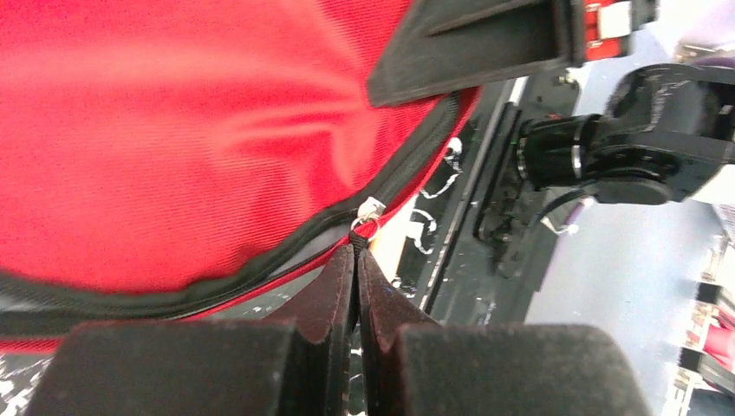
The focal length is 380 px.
### Which is nearer in depth, the spot at (124, 311) or the spot at (614, 249)?
the spot at (124, 311)

### Where in the image can you see a partly open zip?
(261, 265)

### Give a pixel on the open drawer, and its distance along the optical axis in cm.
can't see any open drawer

